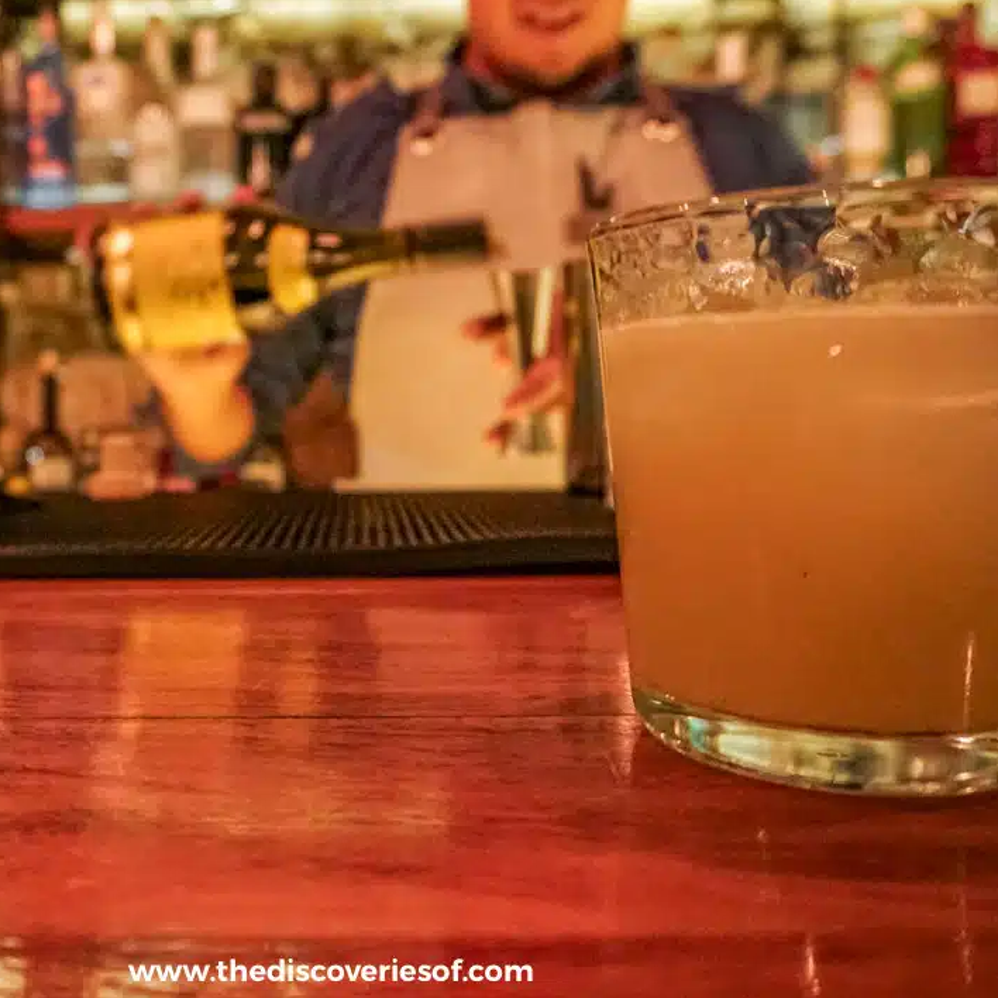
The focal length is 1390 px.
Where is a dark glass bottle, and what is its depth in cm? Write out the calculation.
Pixel: (47, 437)
Edge pixels: (45, 492), (50, 353)
Size in the image = sqrt((50 - 45)^2 + (492 - 353)^2) = 139 px
True size ≈ 12.2 cm
Depth = focal length * true size / size in the image = 1390 * 12.2 / 139 = 122.0 cm
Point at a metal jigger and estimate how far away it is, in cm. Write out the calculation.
Pixel: (527, 347)
Edge pixels: (526, 271), (532, 456)
Size in the image = sqrt((532 - 526)^2 + (456 - 271)^2) = 185 px
True size ≈ 12.5 cm
Depth = focal length * true size / size in the image = 1390 * 12.5 / 185 = 93.9 cm
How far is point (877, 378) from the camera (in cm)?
33.0
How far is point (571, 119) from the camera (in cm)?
116.0
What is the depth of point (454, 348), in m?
1.17
